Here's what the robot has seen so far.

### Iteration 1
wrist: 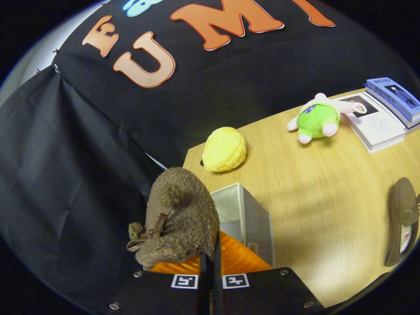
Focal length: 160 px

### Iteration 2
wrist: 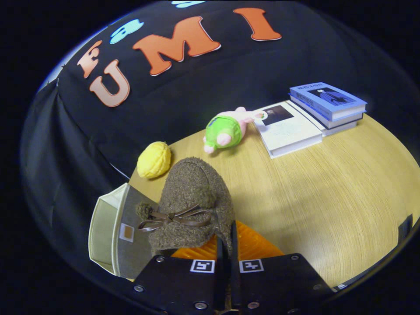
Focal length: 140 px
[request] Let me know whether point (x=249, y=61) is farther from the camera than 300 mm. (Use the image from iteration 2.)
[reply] yes
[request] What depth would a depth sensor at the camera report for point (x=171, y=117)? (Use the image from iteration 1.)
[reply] roughly 804 mm
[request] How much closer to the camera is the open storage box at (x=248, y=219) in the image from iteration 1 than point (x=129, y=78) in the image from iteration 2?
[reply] 336 mm
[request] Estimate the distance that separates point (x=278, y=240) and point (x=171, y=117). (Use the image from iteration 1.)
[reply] roughly 782 mm
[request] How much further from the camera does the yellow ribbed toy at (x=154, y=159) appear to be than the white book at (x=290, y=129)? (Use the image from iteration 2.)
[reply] roughly 156 mm
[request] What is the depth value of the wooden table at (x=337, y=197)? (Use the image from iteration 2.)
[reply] roughly 194 mm
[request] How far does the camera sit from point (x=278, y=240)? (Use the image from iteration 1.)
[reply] roughly 284 mm
